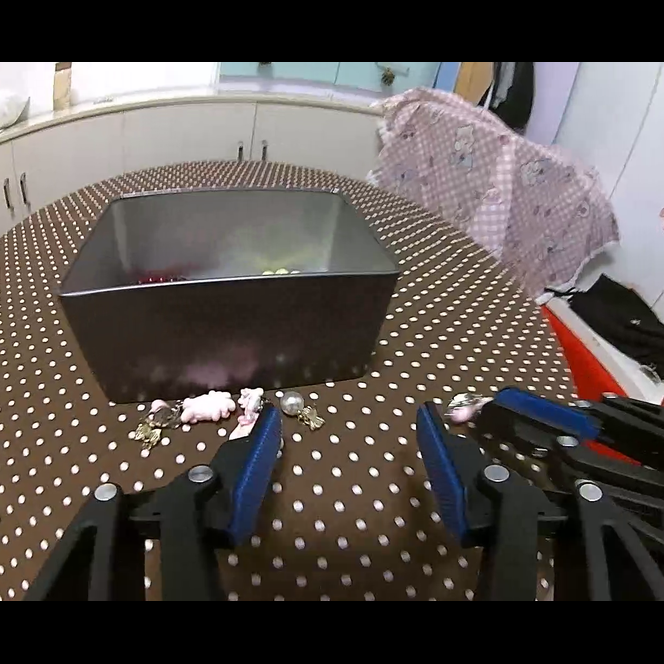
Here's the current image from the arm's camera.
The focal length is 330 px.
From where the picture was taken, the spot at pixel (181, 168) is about 374mm away.
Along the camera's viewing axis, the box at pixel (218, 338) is 129mm out.
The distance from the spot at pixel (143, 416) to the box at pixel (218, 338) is 58mm.
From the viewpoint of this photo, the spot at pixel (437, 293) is 248mm away.
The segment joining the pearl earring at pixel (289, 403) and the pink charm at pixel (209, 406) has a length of 37mm.
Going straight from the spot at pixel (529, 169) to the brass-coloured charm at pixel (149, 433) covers 898mm.
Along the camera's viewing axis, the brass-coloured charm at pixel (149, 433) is 128mm out.
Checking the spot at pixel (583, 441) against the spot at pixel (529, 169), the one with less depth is the spot at pixel (583, 441).
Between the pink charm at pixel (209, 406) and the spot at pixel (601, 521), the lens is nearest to the spot at pixel (601, 521).
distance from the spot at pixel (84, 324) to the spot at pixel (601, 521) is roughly 171mm
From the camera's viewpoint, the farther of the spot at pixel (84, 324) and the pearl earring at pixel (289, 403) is the pearl earring at pixel (289, 403).
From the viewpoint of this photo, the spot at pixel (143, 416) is 136mm away.
